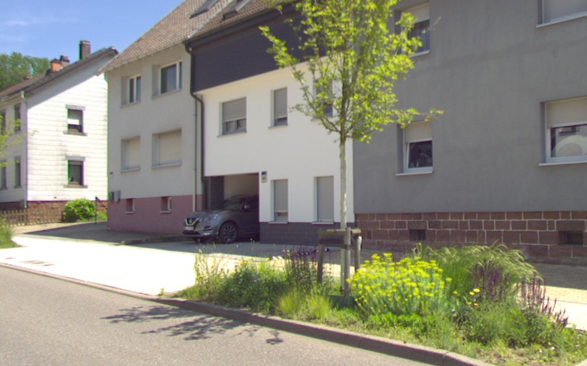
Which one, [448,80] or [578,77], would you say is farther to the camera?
[448,80]

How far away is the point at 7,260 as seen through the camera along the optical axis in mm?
14929

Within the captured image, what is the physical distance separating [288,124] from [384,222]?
463 cm

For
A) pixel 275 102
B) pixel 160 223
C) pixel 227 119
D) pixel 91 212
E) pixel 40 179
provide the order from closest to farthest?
pixel 275 102
pixel 227 119
pixel 160 223
pixel 91 212
pixel 40 179

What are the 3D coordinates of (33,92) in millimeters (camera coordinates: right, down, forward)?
(-14287, -4865, 33282)

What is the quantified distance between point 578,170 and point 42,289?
397 inches

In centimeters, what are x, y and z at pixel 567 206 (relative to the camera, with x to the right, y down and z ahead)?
(546, 45, 1076)

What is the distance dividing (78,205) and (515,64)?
980 inches

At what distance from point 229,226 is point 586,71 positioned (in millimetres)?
11593

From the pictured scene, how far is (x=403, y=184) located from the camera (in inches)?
544

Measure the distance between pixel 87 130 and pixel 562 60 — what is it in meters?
30.4

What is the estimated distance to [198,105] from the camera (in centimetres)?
2078

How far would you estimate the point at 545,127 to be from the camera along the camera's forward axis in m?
11.3

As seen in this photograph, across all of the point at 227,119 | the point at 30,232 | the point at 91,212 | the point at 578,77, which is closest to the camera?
the point at 578,77

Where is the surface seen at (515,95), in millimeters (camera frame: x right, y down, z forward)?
(4730, -1821, 11632)

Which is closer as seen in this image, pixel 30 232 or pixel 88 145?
pixel 30 232

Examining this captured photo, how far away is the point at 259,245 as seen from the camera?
58.5ft

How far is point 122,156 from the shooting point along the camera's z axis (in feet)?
82.9

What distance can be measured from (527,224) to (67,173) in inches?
1163

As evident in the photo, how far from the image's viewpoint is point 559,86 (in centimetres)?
1091

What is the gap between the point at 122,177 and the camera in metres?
25.0

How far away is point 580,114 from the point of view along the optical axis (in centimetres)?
1091

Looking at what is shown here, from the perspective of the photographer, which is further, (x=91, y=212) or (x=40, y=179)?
(x=40, y=179)
